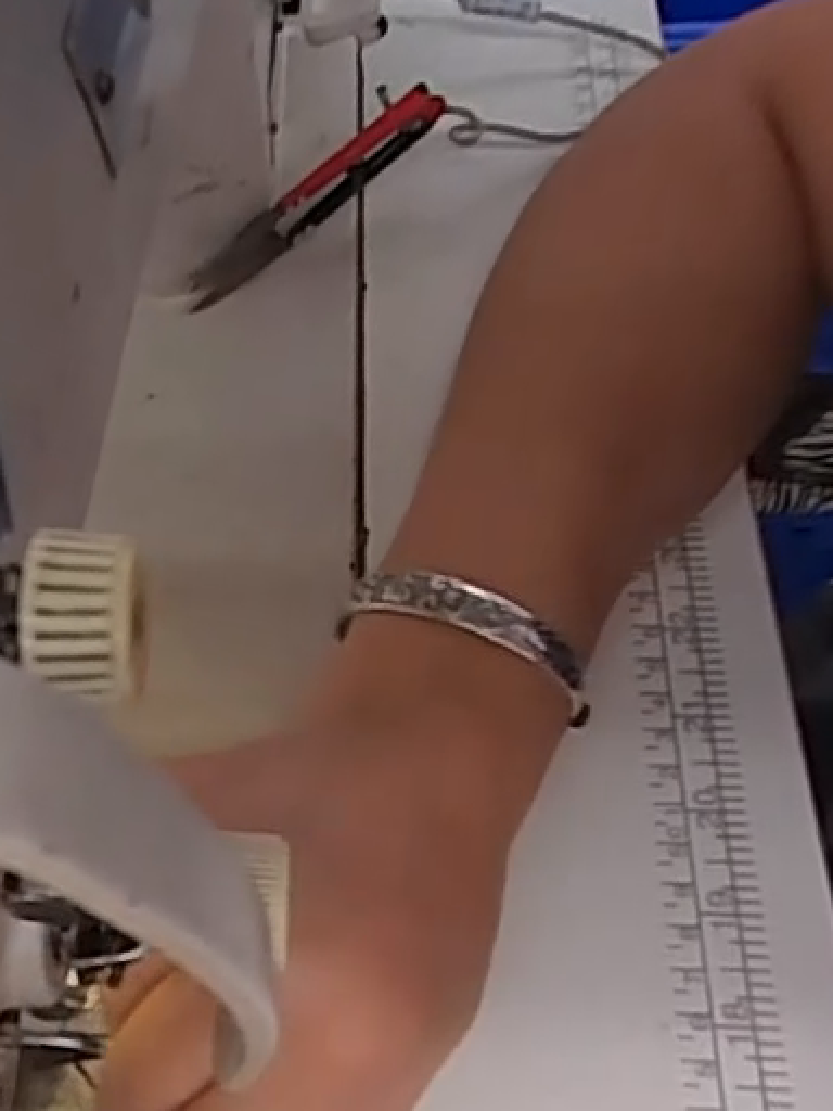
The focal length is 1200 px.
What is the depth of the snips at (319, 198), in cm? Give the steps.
Endpoints: (189, 308), (442, 96)
Actual size: about 11.0 cm
Size in pixels = sqrt((442 - 189)^2 + (308 - 96)^2) = 330 px
Distance from the camera = focal length * actual size / size in pixels = 1200 * 11.0 / 330 = 40.0 cm
